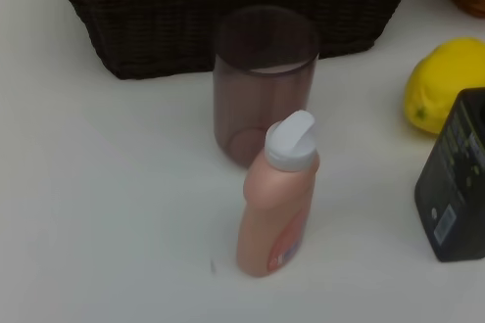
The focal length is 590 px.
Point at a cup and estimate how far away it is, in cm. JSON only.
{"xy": [266, 44], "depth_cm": 34.4}
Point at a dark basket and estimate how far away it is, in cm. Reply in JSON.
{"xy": [146, 33], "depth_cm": 41.3}
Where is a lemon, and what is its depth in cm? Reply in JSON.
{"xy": [462, 64], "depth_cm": 38.6}
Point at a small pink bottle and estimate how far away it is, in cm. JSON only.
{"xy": [279, 183], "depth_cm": 29.8}
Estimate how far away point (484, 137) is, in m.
0.301
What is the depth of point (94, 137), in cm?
41.5
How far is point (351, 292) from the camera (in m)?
0.352
